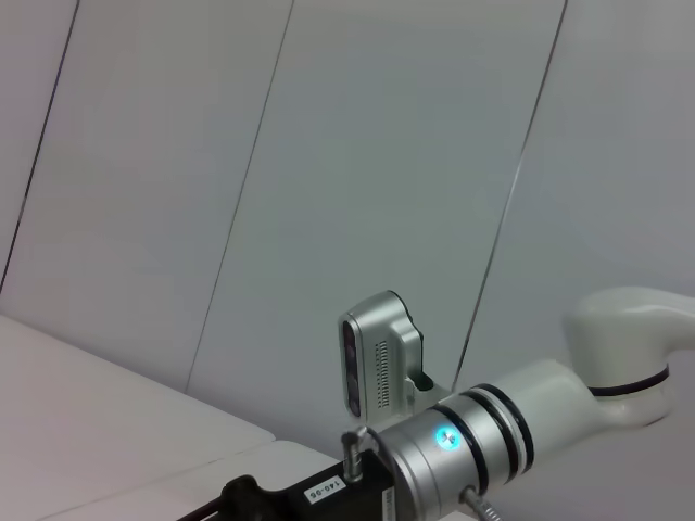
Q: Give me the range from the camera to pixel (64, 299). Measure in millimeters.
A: 1059 millimeters.
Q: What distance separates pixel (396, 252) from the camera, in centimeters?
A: 89.1 centimeters.
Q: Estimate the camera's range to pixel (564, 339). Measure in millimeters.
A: 816 millimeters.
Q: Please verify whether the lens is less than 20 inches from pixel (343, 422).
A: No.
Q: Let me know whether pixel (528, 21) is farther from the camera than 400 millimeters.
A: Yes.
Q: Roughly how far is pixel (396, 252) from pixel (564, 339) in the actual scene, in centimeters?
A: 23.8 centimeters.
